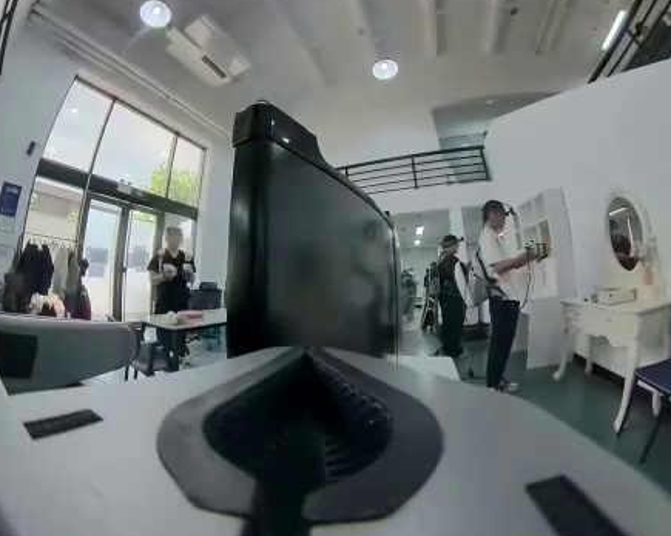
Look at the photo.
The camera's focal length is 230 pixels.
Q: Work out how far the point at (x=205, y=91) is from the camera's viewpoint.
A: 4163 mm
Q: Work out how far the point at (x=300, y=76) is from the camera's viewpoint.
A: 4611 mm
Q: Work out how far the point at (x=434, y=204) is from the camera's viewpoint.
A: 4517 mm
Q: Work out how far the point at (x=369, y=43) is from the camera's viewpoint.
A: 3804 mm
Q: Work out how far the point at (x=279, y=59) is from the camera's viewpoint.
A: 3998 mm
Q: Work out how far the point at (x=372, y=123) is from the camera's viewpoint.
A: 5006 mm
